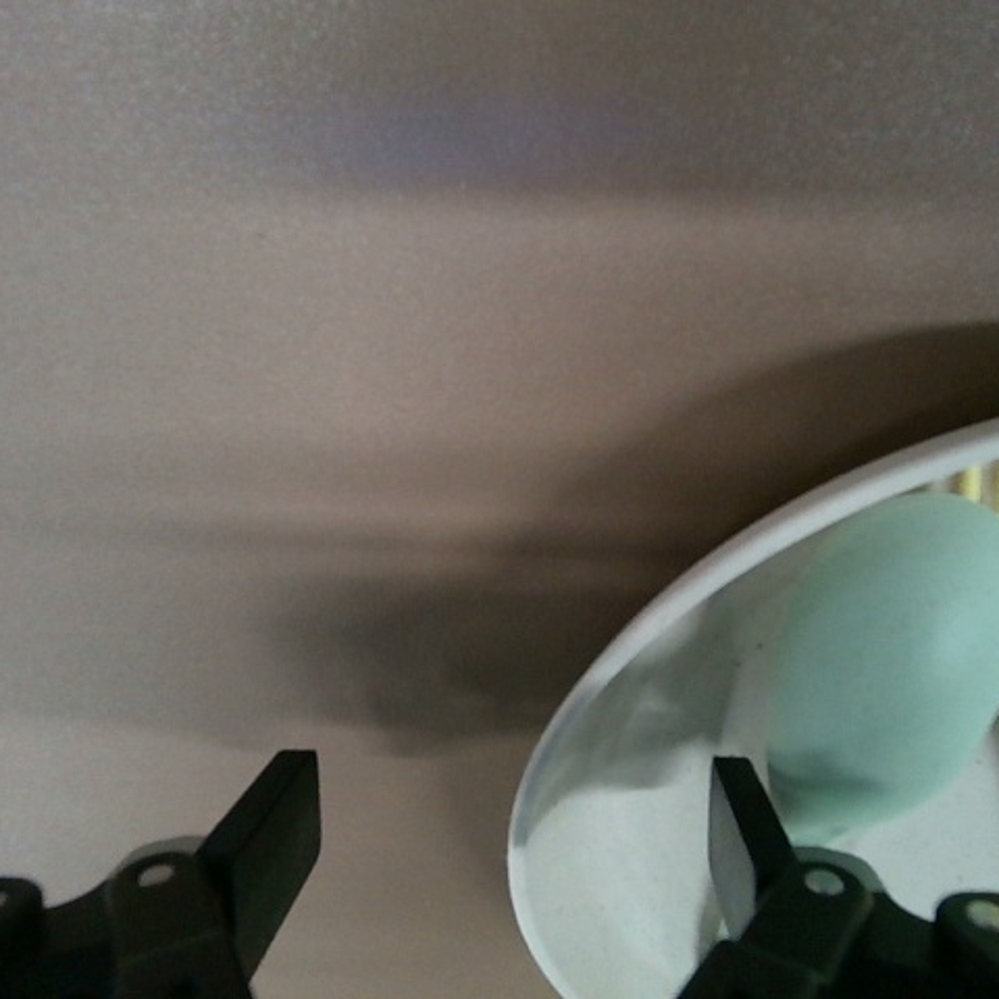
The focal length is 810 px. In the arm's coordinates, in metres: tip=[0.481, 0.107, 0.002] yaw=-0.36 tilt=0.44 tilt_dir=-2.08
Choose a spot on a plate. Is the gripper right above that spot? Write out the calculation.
Plate: at (606, 848)
Spot straight below the gripper: (513, 813)
Offset right in the image ≈ 0.020 m
Offset up in the image ≈ -0.015 m
Image right, in the arm's axes = (cos(yaw), sin(yaw)) = (cos(-0.36), sin(-0.36)) = (0.936, -0.352)
Image up, in the arm's axes = (-sin(yaw), cos(yaw)) = (0.352, 0.936)
Move = offset right × image right + offset up × image up = 0.020 × (0.936, -0.352) + (-0.015) × (0.352, 0.936) = (0.013, -0.021) m
Target = tip + move = (0.481, 0.107) + (0.013, -0.021) = (0.494, 0.086) m
Length of the move = √(0.013² + (-0.021)²) = 0.025 m
Lined up (within 0.02 m)? 0.025 ≥ 0.02, so no
